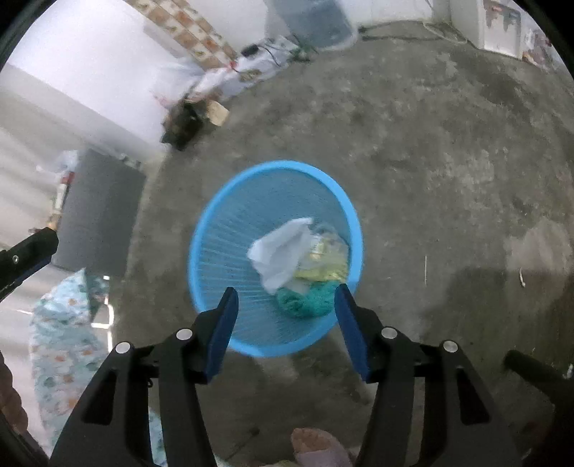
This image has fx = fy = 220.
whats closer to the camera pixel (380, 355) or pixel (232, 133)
pixel (380, 355)
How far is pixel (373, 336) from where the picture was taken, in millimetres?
77
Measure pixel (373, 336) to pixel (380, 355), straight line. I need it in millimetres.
10
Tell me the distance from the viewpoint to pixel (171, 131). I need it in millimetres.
756
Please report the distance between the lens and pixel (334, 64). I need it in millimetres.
581
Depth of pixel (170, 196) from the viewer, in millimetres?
801
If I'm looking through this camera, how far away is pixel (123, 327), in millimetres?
800
